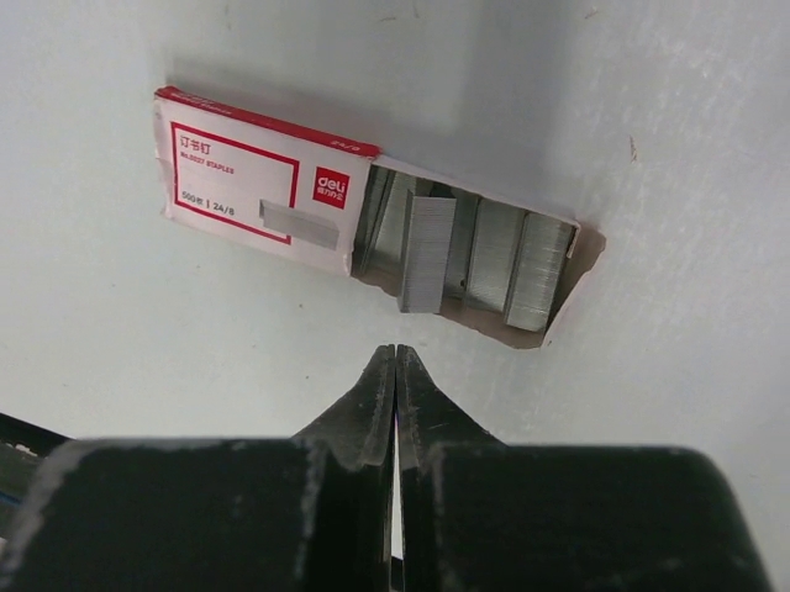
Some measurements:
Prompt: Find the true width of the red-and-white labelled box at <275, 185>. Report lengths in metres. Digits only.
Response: 0.04

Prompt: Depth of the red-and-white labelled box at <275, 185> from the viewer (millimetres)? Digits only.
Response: 136

